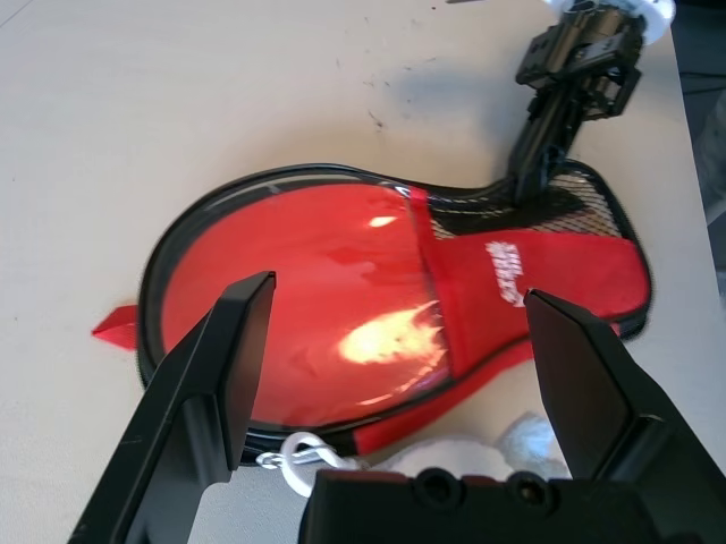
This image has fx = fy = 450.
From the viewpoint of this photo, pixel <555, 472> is 22 cm away.
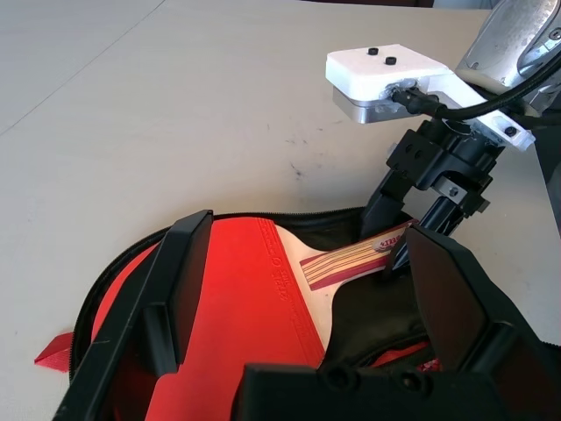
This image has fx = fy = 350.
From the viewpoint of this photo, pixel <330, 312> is 25 cm away.
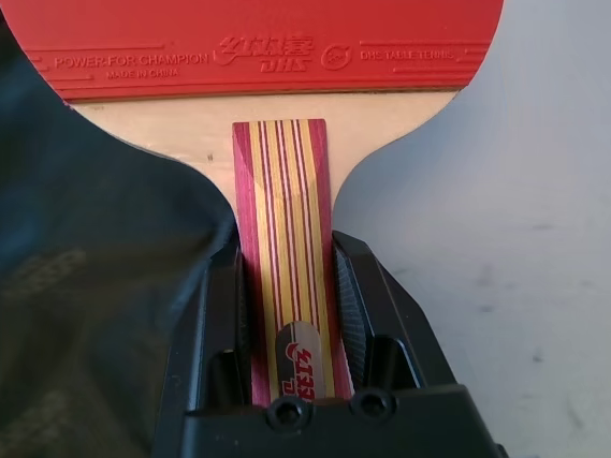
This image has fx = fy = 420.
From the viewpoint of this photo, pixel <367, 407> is 7 cm away.
